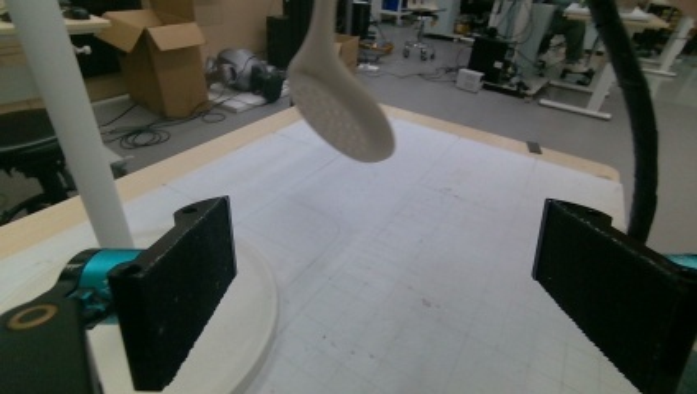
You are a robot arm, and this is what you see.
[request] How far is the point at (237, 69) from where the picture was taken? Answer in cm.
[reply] 241.0 centimeters.
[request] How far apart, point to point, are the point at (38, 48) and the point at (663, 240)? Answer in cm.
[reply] 201.1 centimeters.
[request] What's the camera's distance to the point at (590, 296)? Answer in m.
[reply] 0.077 meters.
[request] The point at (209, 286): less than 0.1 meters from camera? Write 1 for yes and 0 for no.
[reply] 1
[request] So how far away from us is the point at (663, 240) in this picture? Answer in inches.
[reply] 59.2 inches.
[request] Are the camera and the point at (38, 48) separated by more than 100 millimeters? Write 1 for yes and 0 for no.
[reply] 1
